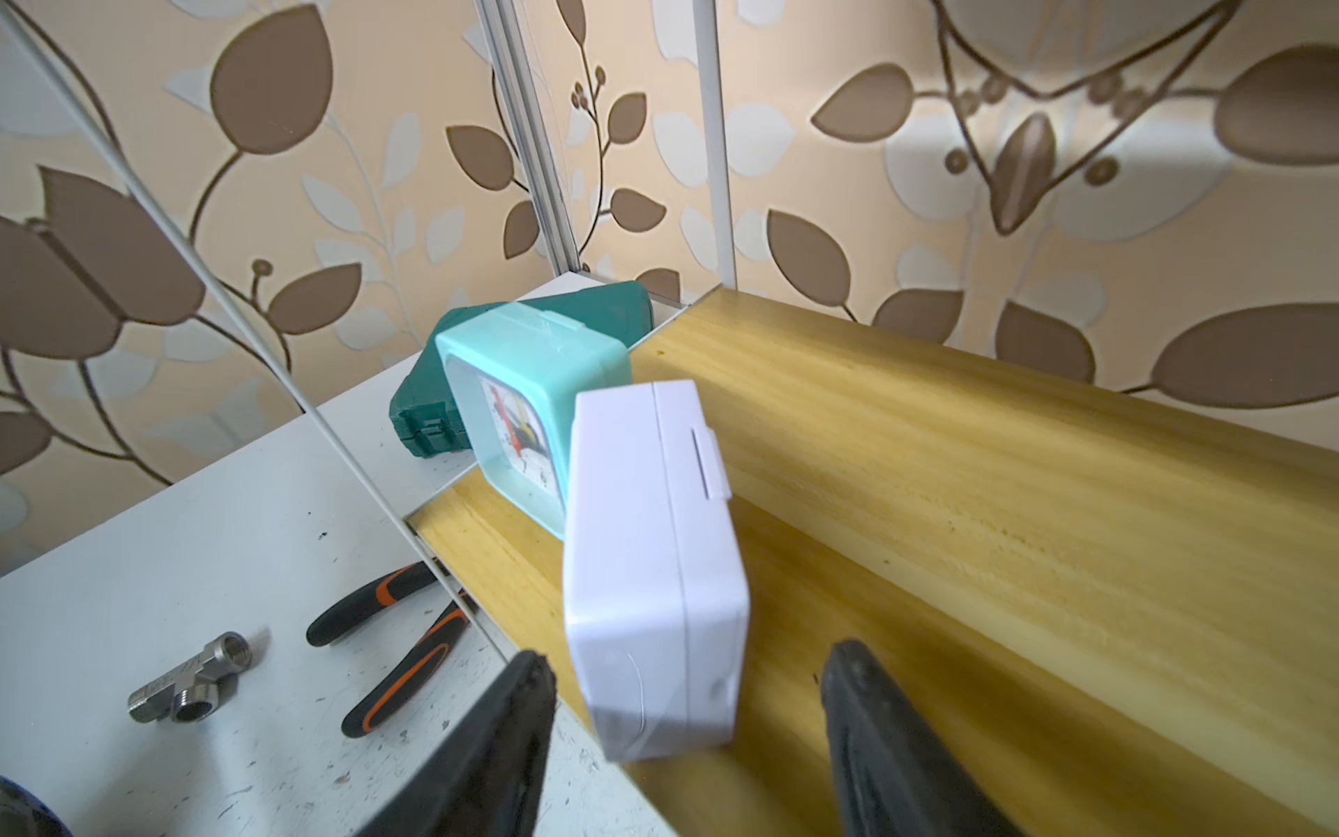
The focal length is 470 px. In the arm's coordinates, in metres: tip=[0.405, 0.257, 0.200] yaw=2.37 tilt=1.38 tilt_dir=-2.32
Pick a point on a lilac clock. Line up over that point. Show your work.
Lilac clock: at (657, 566)
Spot straight below the gripper: (683, 677)
Error right in the image ≈ -0.002 m
Error up in the image ≈ 0.006 m
Image right, in the arm's axes = (cos(yaw), sin(yaw)) = (cos(2.37), sin(2.37)) = (-0.717, 0.697)
Image up, in the arm's axes = (-sin(yaw), cos(yaw)) = (-0.697, -0.717)
Move = error right × image right + error up × image up = -0.002 × (-0.717, 0.697) + 0.006 × (-0.697, -0.717) = (-0.003, -0.006) m
New position = tip + move = (0.405, 0.257) + (-0.003, -0.006) = (0.402, 0.251) m
Distance to move = √((-0.003)² + (-0.006)²) = 0.007 m
Lined up to begin with (within 0.02 m)? 0.007 < 0.02, so yes
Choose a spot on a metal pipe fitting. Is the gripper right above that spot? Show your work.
Metal pipe fitting: at (193, 678)
Spot straight below the gripper: (683, 677)
Error right in the image ≈ -0.332 m
Error up in the image ≈ 0.089 m
Image right, in the arm's axes = (cos(yaw), sin(yaw)) = (cos(2.37), sin(2.37)) = (-0.717, 0.697)
Image up, in the arm's axes = (-sin(yaw), cos(yaw)) = (-0.697, -0.717)
Move = error right × image right + error up × image up = -0.332 × (-0.717, 0.697) + 0.089 × (-0.697, -0.717) = (0.176, -0.295) m
New position = tip + move = (0.405, 0.257) + (0.176, -0.295) = (0.581, -0.038) m
Distance to move = √(0.176² + (-0.295)²) = 0.344 m
Lined up (within 0.02 m)? 0.344 ≥ 0.02, so no
